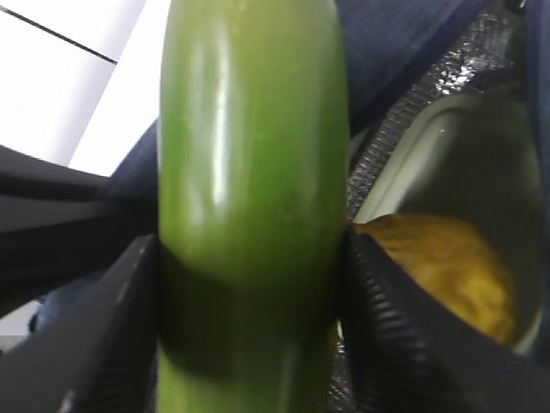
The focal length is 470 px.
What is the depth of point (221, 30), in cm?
9.7
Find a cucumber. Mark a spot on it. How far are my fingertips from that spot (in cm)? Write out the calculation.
Where the fingertips would meet: at (252, 264), depth ≈ 12.1 cm
Cucumber: at (253, 129), depth ≈ 9.7 cm
Forward = object depth - fingertip depth = 9.7 - 12.1 = -2.4 cm
Right of the fingertips ≈ 0.0 cm
Down from the fingertips ≈ -3.3 cm
Straight-line distance = √(forward² + right² + down²) = √((-2.4)² + 0.0² + (-3.3)²) = 4.1 cm
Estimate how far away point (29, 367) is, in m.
0.065
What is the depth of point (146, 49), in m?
0.593
